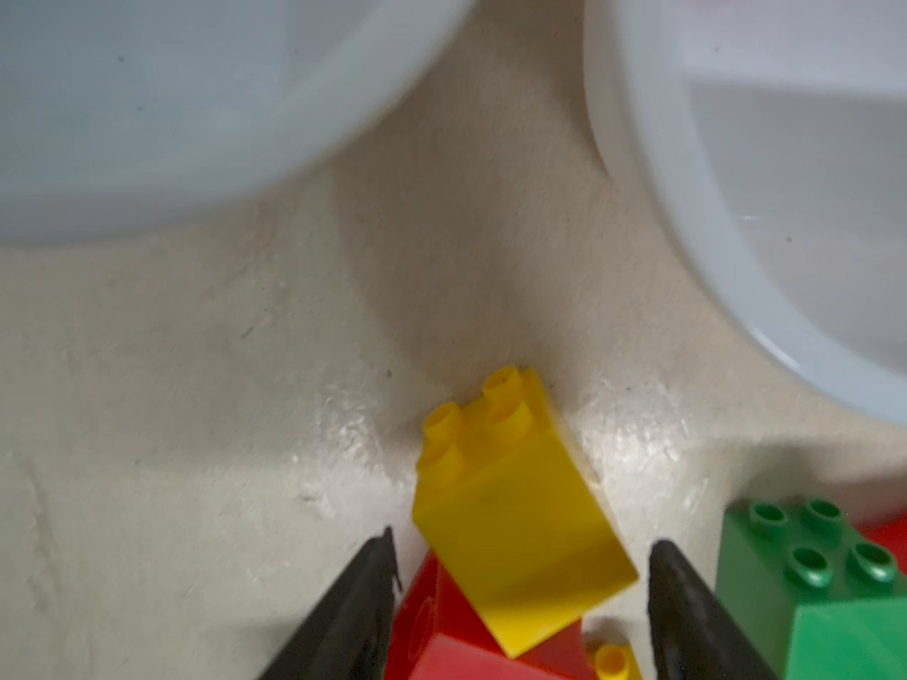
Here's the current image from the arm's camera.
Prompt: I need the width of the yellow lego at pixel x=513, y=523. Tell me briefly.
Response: I'd put it at 3.4 centimetres.

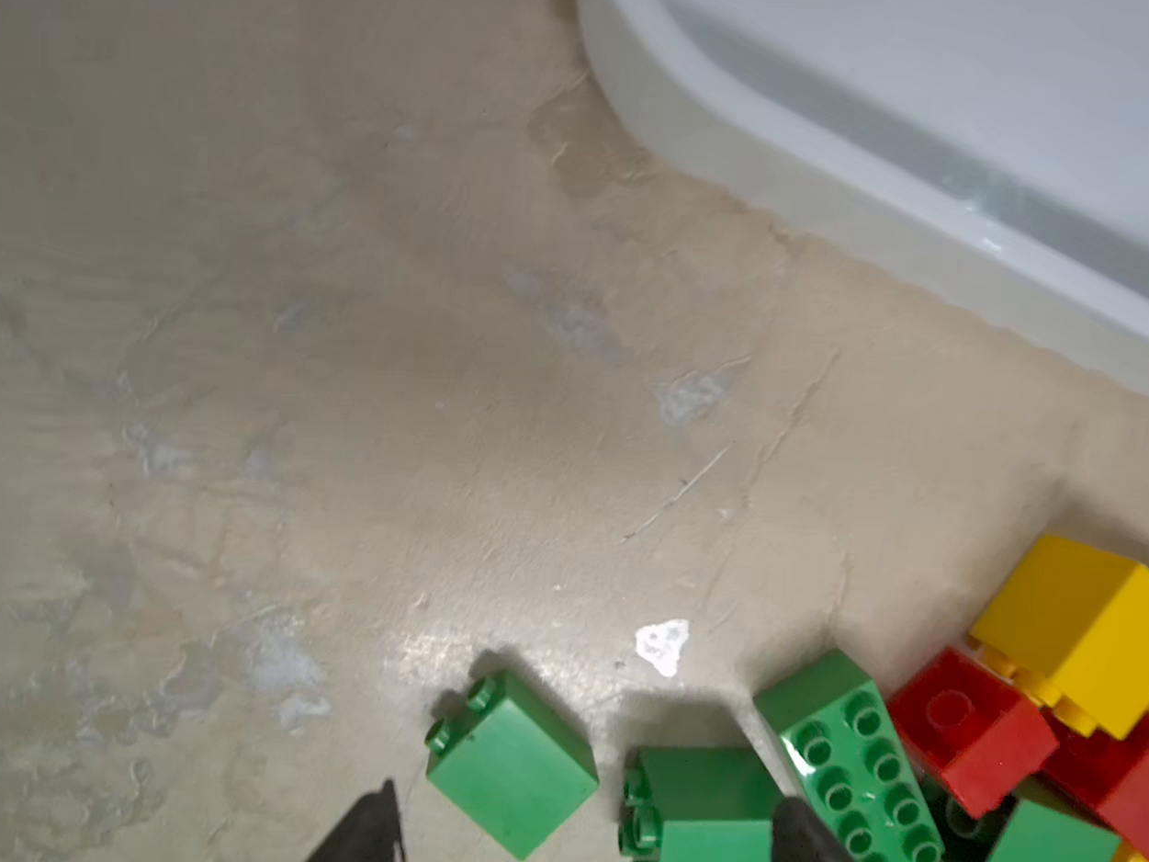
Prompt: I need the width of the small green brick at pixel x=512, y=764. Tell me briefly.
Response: I'd put it at 4.1 centimetres.

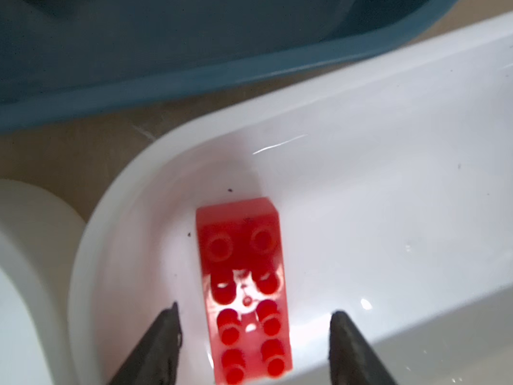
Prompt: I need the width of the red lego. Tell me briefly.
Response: I'd put it at 3.2 centimetres.

